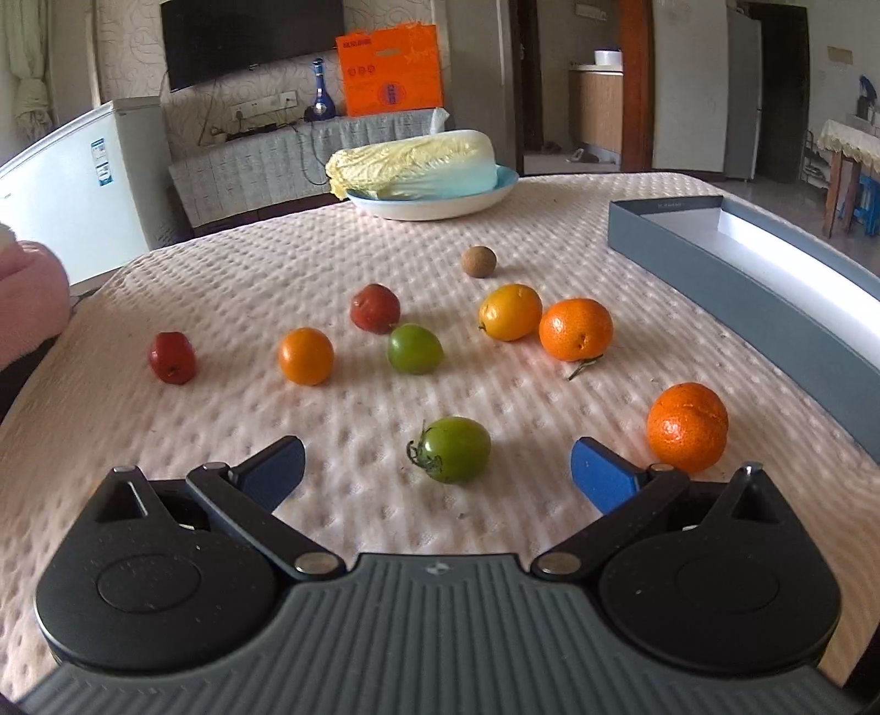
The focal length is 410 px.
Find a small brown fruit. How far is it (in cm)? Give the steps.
Position in the image: (478, 262)
Edge pixels: (461, 262), (496, 262)
Size in pixels = 496 - 461 = 35 px
Real size ≈ 2.6 cm
Distance = focal length · real size / size in pixels = 410 · 2.6 / 35 = 30.5 cm
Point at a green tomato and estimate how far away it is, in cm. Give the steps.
Position in the image: (454, 447)
Edge pixels: (428, 475), (479, 423)
Size in pixels = √((479 - 428)² + (475 - 423)²) = 73 px
Real size ≈ 2.8 cm
Distance = focal length · real size / size in pixels = 410 · 2.8 / 73 = 15.7 cm
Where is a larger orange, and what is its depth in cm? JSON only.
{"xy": [688, 421], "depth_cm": 13.9}
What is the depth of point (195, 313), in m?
0.302
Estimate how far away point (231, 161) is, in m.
1.450
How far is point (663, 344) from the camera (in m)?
0.222
